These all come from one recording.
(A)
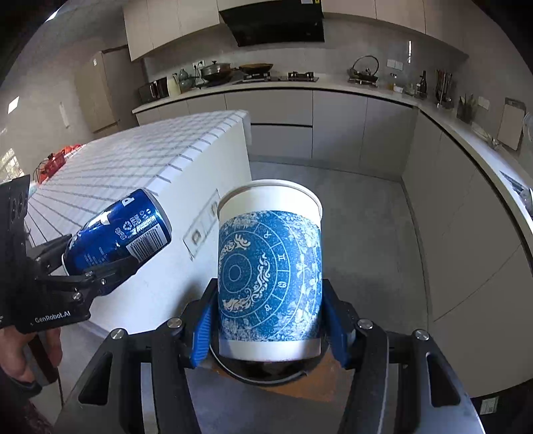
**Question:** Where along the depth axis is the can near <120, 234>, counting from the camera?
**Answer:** 0.135 m.

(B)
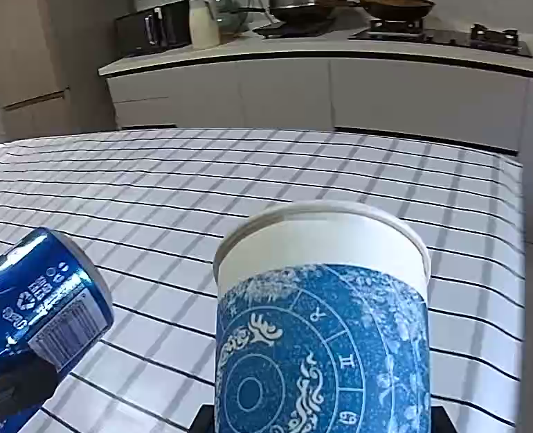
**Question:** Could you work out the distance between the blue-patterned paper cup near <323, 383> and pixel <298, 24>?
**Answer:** 2.013 m.

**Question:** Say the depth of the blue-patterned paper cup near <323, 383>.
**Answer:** 0.084 m.

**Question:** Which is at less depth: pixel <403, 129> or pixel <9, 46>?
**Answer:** Pixel <403, 129>.

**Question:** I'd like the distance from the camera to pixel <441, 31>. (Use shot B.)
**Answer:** 1.697 m.

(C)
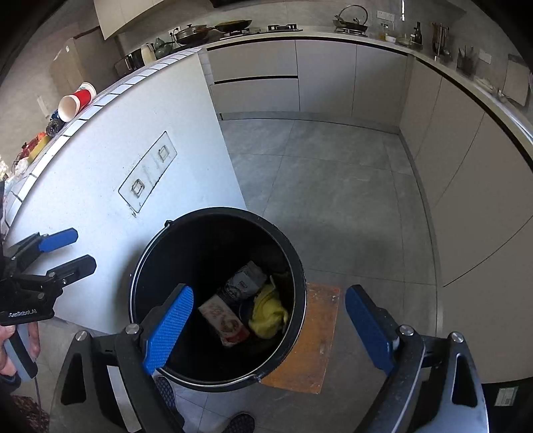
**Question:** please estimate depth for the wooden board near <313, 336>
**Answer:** 0.385 m.

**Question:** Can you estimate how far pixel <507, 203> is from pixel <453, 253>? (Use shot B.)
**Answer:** 0.125 m.

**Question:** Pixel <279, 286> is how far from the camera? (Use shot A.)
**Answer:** 0.087 m.

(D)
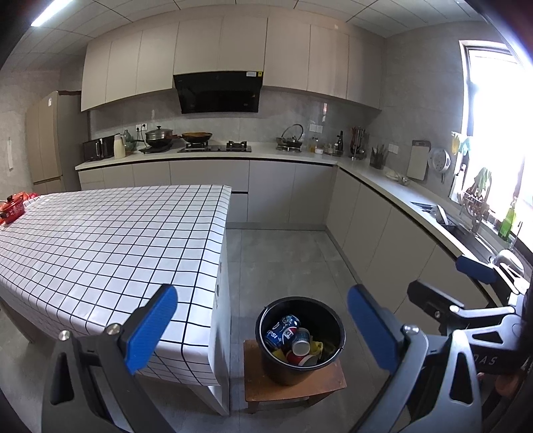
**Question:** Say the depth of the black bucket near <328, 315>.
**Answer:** 0.528 m.

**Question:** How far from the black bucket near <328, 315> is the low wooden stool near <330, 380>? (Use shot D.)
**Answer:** 0.275 m.

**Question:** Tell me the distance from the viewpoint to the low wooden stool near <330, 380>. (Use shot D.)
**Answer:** 0.525 m.

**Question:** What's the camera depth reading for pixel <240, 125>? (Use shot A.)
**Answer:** 0.559 m.

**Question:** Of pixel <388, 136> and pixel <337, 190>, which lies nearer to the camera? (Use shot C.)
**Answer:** Pixel <337, 190>.

